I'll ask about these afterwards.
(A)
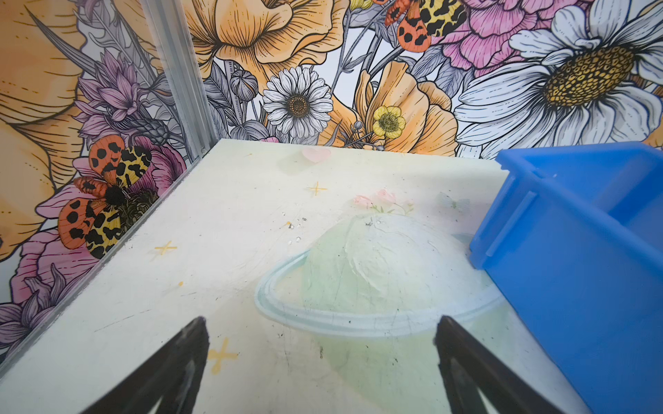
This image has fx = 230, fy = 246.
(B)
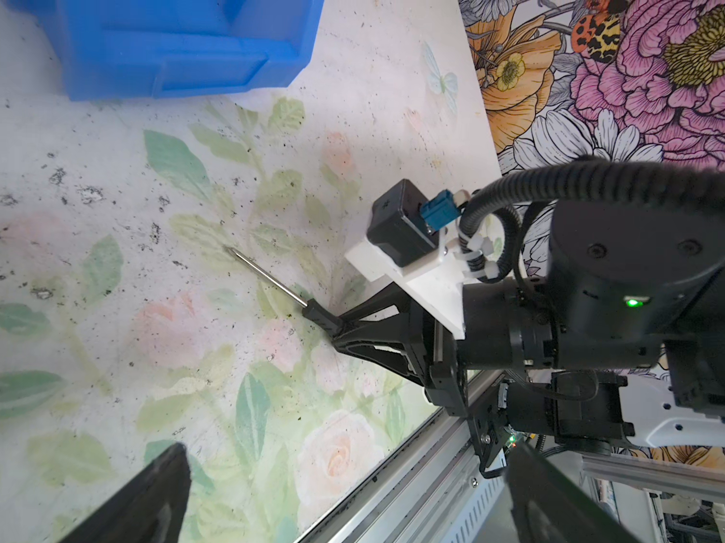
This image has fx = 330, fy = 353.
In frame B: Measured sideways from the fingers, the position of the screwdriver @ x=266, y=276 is 0.063m left.
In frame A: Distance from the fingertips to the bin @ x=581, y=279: 0.187m.
